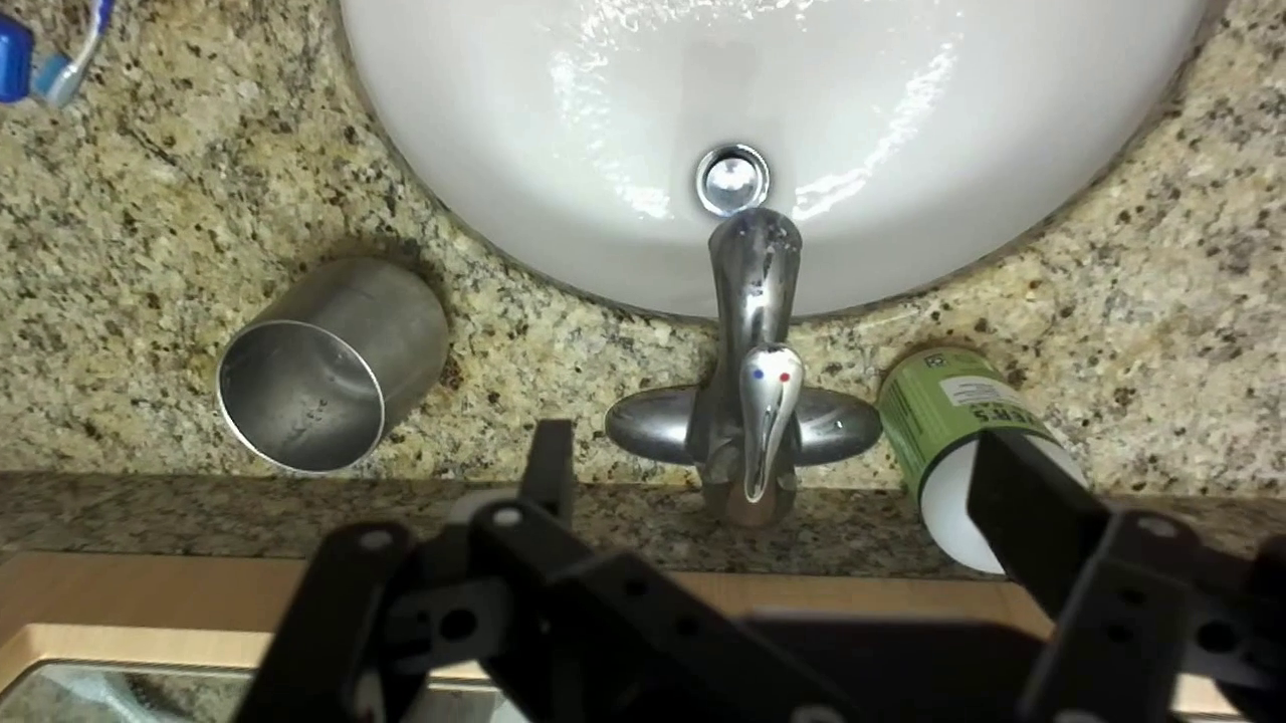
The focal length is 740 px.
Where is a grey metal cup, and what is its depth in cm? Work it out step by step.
Pixel: (333, 363)
Edge pixels: (248, 446), (420, 279)
Apparent size = √((420 − 248)² + (446 − 279)²) = 240 px
Real size ≈ 11.8 cm
Distance = focal length × real size ÷ apparent size = 740 × 11.8 ÷ 240 = 36.4 cm
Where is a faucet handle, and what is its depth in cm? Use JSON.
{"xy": [770, 383], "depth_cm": 31.5}
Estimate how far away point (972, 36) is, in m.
0.361
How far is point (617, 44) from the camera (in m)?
0.378
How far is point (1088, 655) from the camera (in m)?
0.080
